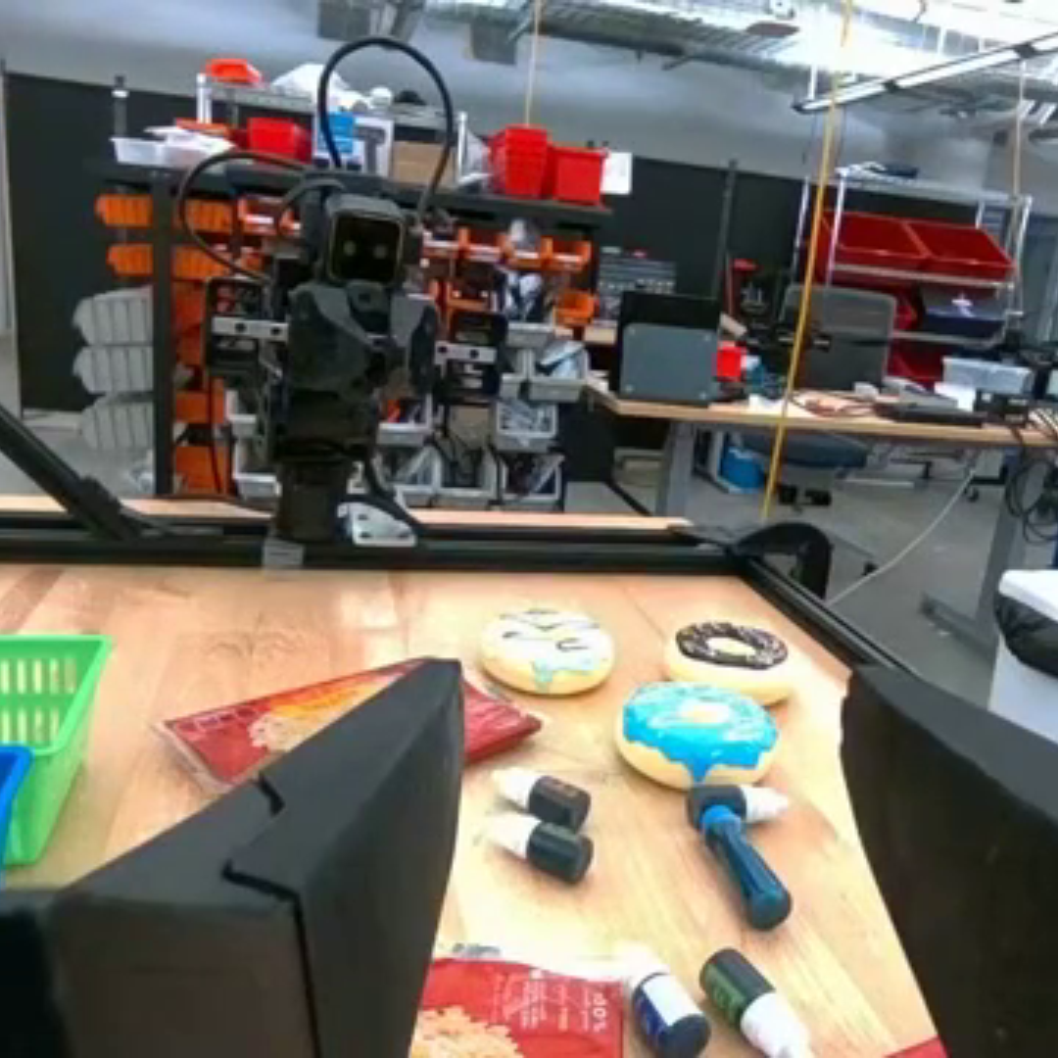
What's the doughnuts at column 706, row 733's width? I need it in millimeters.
80 millimetres
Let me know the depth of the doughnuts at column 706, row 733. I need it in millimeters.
480 millimetres
